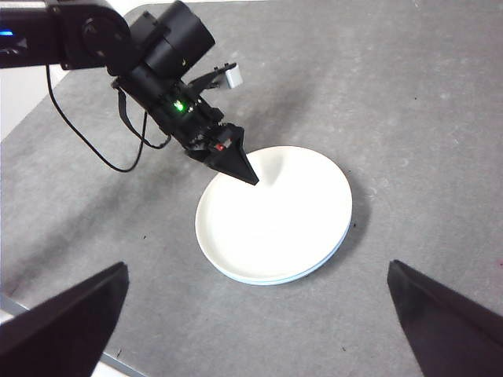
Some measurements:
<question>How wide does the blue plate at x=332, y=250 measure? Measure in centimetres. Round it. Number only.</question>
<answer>20</answer>
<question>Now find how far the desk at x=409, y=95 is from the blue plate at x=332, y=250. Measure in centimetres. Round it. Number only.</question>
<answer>30</answer>
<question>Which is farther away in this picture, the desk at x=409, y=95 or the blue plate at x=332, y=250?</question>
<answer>desk</answer>
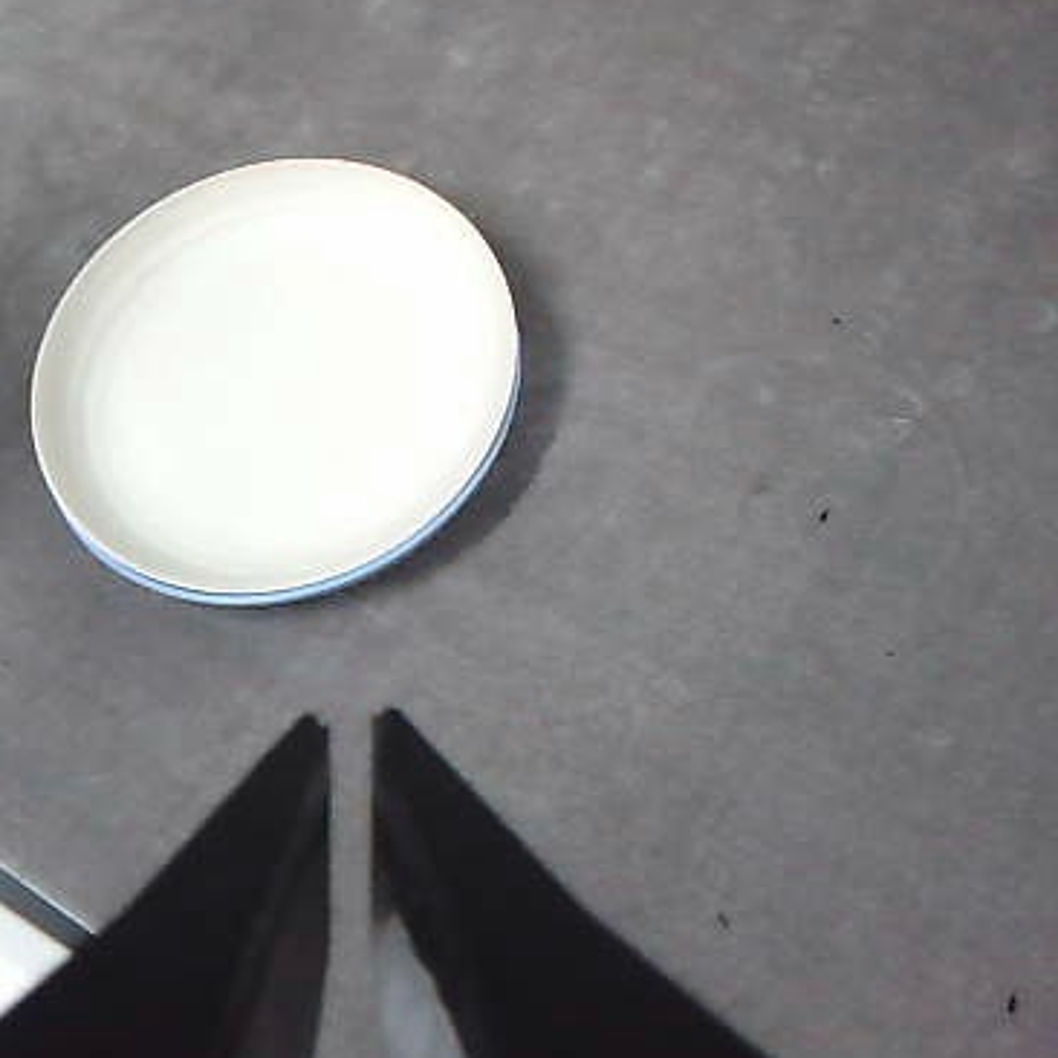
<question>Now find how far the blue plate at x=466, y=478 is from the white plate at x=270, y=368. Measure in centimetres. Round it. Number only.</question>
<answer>11</answer>
